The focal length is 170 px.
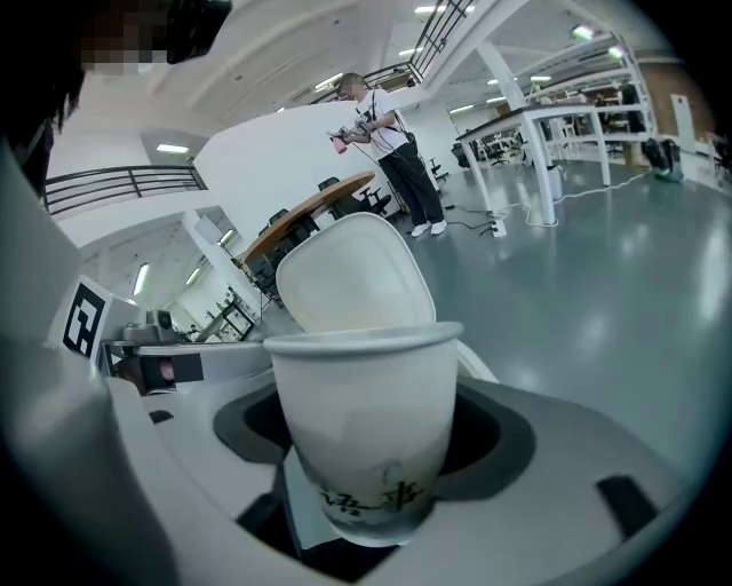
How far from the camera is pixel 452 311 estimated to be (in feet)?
2.56

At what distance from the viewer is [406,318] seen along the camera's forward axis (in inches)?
10.08

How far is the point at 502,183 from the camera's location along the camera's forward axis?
1.77 m

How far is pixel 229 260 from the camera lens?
261.8 centimetres

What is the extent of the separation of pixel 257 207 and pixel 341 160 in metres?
1.78

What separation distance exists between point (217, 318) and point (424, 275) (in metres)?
2.78

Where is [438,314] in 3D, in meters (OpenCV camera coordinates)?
(0.348, 0.109, 0.819)

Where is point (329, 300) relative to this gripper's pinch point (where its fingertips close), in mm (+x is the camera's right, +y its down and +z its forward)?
(-47, -41, 131)

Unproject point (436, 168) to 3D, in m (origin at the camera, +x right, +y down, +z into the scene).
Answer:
(1.905, -3.463, 4.075)

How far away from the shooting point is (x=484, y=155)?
461.5 centimetres

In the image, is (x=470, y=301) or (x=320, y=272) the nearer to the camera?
(x=320, y=272)

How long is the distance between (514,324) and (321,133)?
353.7cm

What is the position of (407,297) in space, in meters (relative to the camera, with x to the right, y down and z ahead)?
(0.056, 0.007, 0.243)

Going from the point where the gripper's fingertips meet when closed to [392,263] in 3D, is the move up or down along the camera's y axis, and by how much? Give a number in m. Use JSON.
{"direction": "up", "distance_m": 0.090}

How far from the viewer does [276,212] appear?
2.83m

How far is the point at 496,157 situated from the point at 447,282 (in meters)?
5.61

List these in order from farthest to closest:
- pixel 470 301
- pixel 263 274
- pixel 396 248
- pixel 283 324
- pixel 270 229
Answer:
pixel 263 274 > pixel 283 324 > pixel 470 301 > pixel 270 229 > pixel 396 248

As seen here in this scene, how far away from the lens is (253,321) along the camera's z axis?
2776 millimetres

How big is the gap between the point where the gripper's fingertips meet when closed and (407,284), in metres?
0.16

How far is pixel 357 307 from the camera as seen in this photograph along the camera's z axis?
0.25 meters

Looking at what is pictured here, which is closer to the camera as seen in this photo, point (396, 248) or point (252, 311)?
point (396, 248)

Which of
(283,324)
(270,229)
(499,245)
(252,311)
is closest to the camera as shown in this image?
(270,229)

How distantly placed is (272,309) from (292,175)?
2.35 meters

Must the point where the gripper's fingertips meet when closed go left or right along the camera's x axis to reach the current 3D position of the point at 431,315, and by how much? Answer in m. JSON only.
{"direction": "right", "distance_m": 0.104}

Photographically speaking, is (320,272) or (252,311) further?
(252,311)

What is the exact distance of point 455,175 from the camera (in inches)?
155.27

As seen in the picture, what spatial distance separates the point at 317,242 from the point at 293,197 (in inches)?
129.02
